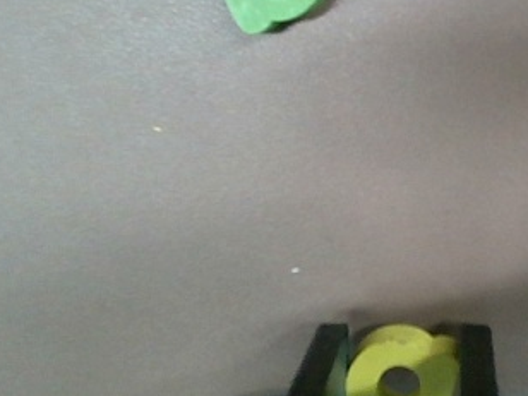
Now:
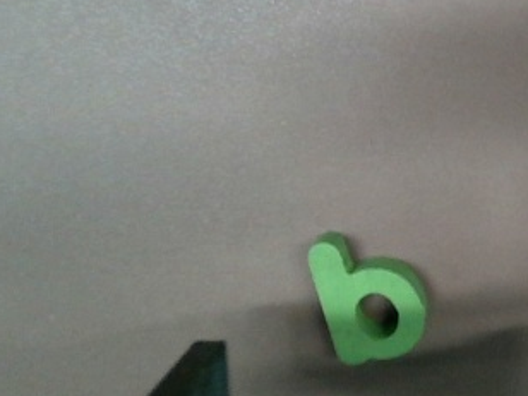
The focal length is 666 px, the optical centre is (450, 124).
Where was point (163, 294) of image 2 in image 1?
[49, 11]
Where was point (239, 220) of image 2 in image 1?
out of view
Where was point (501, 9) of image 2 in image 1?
out of view
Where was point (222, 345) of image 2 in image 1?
on the gripper
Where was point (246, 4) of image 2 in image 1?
out of view
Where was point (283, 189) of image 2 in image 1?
out of view
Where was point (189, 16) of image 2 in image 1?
out of view
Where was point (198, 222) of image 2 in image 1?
out of view
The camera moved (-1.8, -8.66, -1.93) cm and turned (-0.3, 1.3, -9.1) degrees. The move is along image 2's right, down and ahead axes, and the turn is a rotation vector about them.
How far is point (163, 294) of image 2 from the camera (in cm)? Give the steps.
In image 1: (49, 11)
Lens distortion: small
Without the rotation = (49, 11) rotated by (0.3, -1.3, 9.1) degrees = (51, -58)
Shift in y = -58 − 294 = -352 px
Pixels from centre = -58 − 124 = -182 px
Depth = (focal length × move down − pixels from centre × move ahead) / shift = (666 × (-8.66) − (-182) × (-1.93)) / (-352) = (-5767.56 − 351.26) / (-352) = -6118.82 / (-352) = 17.4 cm
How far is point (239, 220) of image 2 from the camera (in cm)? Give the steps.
In image 1: out of view, so can't triangulate
Estimated depth ≈ 16.7 cm
